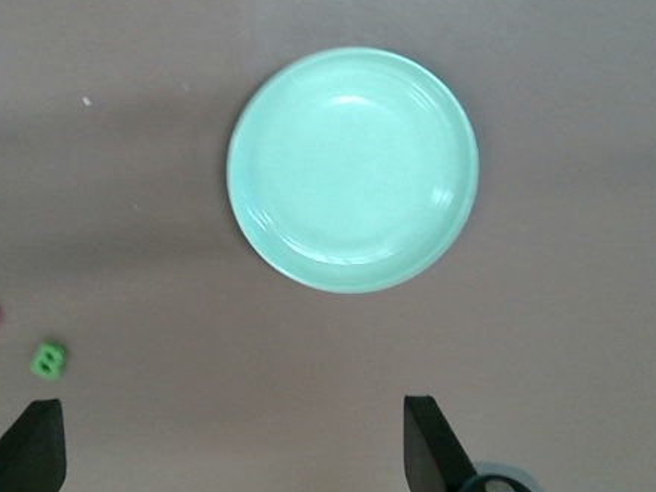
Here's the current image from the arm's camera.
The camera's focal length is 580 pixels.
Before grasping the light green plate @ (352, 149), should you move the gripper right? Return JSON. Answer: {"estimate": true}
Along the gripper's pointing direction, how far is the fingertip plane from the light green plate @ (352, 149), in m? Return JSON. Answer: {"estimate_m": 0.319}
